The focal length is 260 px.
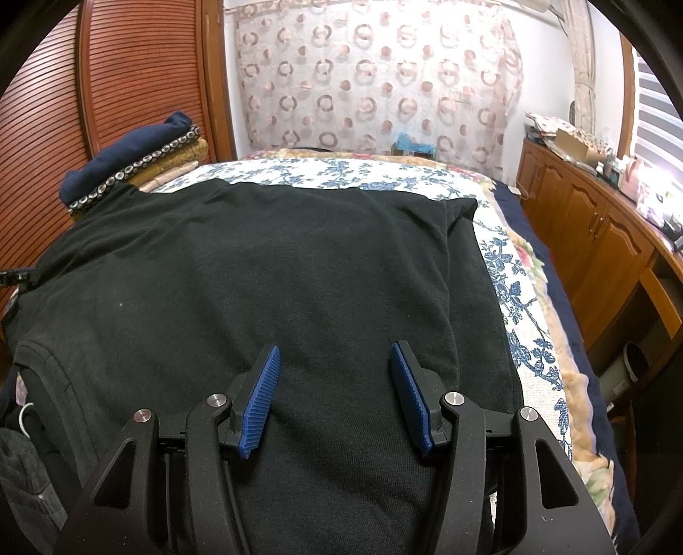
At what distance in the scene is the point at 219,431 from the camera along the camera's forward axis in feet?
0.213

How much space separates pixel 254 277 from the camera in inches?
6.20

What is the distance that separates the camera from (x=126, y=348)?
121 mm

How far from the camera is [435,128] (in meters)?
1.652

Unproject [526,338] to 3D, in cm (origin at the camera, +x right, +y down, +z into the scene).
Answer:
(12.0, 3.4, 12.9)

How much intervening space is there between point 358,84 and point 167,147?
182.6cm

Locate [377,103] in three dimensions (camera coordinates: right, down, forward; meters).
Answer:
(0.343, -1.367, 1.662)

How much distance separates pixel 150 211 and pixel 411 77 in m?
2.033

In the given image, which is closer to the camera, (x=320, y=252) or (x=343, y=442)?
(x=343, y=442)

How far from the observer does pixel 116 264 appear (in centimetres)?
18.0

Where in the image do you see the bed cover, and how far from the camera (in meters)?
[512, 299], 0.155 meters

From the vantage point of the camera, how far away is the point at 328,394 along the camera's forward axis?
109mm

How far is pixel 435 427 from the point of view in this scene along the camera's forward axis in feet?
0.221

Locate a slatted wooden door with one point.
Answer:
(141, 77)

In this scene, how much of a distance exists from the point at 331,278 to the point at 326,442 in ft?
0.300

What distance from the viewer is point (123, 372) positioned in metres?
0.110

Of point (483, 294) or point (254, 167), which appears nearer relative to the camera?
point (483, 294)

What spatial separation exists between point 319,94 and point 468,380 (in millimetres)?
2221
